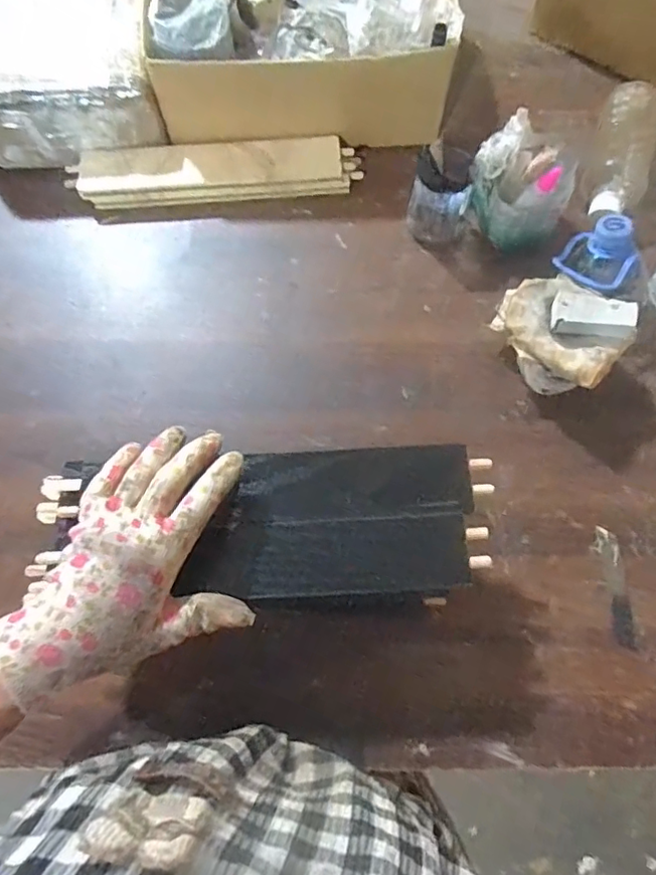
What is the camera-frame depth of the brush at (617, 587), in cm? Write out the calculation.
Edge pixels: (600, 526), (630, 650)
Physical size across the view ≈ 11.6 cm
Size in the image = √((630 - 600)² + (650 - 526)²) = 128 px
Focal length ≈ 560 px
Distance from the camera = focal length × physical size / size in the image = 560 × 11.6 / 128 = 50.8 cm
